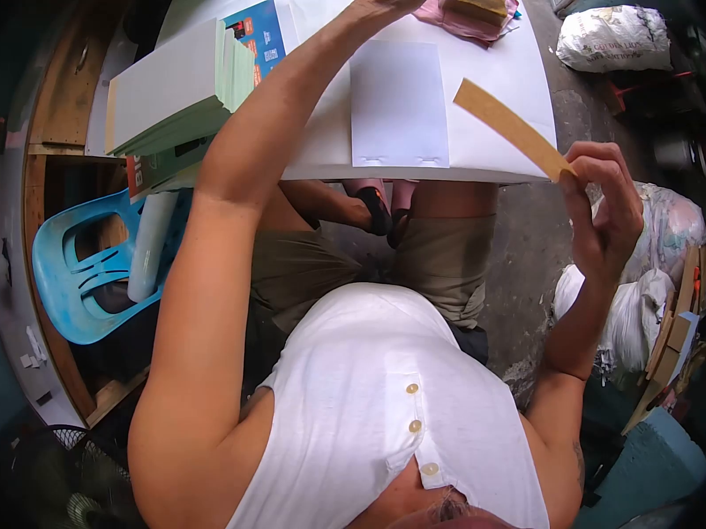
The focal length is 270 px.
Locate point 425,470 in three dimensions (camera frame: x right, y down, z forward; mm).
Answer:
(53, 152, 151)

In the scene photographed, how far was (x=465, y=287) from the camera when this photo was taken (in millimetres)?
443

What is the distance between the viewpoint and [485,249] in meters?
0.422

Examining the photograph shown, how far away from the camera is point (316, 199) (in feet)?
1.918

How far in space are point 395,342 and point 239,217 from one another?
0.216 meters

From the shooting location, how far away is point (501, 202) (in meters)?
1.000

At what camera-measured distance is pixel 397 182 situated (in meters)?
0.731

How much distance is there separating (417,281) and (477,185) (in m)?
0.197

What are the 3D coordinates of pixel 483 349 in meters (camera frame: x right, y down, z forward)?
(0.249, 0.164, 0.456)

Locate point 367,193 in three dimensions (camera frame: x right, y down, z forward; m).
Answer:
(0.039, -0.185, 0.693)

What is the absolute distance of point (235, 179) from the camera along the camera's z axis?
0.643 feet

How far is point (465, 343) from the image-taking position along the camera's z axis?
44.3 cm

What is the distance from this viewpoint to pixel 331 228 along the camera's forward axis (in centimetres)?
106.0

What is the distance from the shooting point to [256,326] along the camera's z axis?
1.126 m

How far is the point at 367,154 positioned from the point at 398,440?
0.272 m

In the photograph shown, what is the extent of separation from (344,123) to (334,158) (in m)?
0.042
